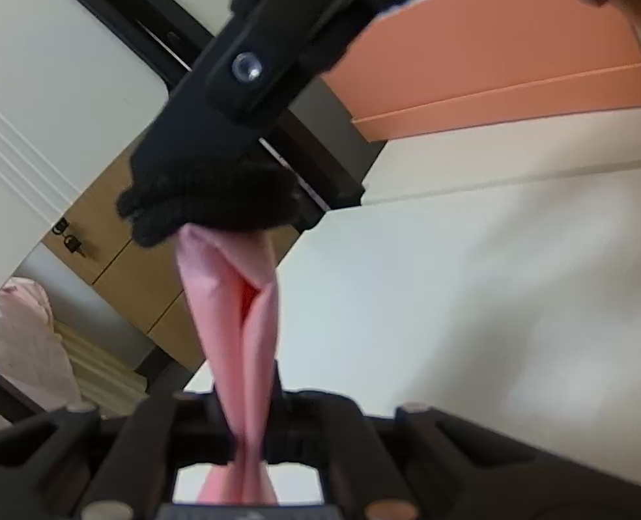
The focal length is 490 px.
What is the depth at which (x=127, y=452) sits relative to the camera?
74 mm

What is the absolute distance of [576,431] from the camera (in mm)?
156

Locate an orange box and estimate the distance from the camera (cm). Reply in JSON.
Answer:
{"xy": [485, 56], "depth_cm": 32.8}

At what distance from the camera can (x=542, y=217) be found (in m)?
0.251

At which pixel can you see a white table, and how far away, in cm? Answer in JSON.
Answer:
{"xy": [516, 315], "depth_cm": 21.7}

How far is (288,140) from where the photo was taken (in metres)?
0.441

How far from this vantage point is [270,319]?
0.102 m

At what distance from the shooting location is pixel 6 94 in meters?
0.336

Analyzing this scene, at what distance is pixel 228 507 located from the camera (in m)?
0.060

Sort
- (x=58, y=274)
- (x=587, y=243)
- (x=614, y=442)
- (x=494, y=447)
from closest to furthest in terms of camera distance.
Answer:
1. (x=494, y=447)
2. (x=614, y=442)
3. (x=587, y=243)
4. (x=58, y=274)

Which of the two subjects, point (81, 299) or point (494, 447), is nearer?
point (494, 447)

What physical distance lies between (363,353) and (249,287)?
18.2 cm

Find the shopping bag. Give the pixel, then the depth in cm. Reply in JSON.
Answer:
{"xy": [238, 342], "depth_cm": 10.3}

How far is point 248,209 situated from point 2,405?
0.359 m

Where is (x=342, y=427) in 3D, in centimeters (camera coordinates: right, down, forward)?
(0.5, 3.3, 9.0)

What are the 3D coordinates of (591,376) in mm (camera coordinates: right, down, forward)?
(110, 45, 168)

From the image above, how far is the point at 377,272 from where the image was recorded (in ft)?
1.062

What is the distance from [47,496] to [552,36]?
348 millimetres

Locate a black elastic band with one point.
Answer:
[212,203]

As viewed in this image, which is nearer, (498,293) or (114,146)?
(498,293)

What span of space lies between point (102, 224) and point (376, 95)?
0.572m
